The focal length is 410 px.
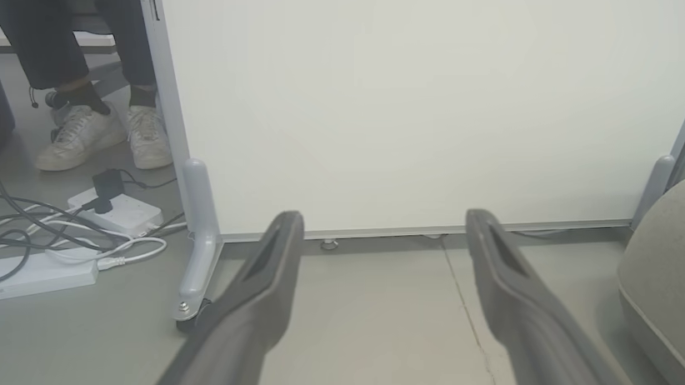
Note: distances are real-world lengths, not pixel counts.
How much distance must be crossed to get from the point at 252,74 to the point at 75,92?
0.92m

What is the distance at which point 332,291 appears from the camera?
81.2 cm

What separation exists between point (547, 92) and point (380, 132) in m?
0.32

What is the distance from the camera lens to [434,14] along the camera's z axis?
0.63 metres

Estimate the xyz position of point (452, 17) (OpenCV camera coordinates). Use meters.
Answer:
(0.177, -0.281, 0.636)

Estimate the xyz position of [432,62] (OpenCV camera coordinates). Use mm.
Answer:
(151, -218, 673)

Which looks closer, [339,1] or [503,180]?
[339,1]

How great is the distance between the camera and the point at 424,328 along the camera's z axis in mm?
724

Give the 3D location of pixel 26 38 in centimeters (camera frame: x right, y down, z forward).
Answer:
(-81.1, -39.6, 111.6)

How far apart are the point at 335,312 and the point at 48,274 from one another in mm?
559

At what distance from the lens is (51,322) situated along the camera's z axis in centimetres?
76.0

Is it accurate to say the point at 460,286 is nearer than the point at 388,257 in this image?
Yes

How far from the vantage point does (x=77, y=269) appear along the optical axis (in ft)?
2.79

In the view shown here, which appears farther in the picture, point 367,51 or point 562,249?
point 562,249

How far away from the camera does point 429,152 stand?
759 mm

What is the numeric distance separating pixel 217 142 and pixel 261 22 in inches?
8.62

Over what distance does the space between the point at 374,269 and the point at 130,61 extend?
0.94m

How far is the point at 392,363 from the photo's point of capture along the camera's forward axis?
0.66 metres

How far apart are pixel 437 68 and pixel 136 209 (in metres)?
0.78

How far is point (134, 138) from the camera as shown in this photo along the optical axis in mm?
1306

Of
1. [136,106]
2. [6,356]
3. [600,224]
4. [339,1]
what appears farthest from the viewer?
[136,106]

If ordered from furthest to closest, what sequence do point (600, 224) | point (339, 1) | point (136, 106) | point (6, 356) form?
point (136, 106) → point (600, 224) → point (6, 356) → point (339, 1)

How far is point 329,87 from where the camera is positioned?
68.9 cm
